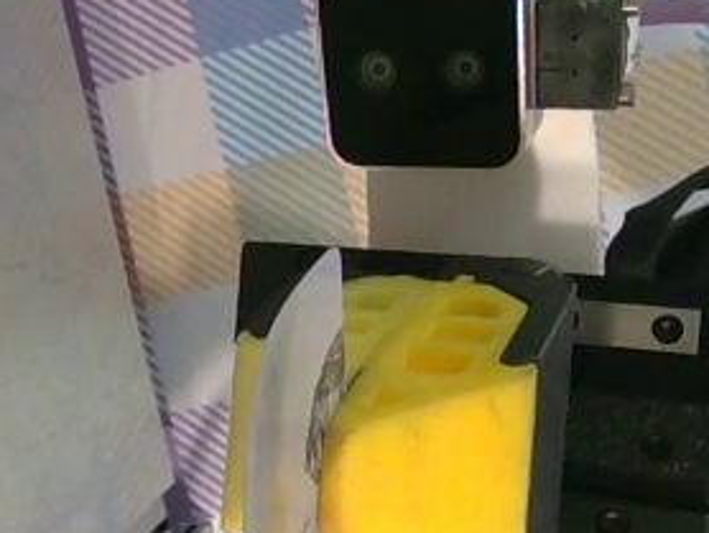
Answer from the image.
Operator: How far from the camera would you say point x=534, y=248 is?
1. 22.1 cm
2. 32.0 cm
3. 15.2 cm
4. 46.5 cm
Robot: 1
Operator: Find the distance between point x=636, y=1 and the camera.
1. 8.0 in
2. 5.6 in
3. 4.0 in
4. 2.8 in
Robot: 1
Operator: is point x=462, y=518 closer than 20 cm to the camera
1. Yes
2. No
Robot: 1
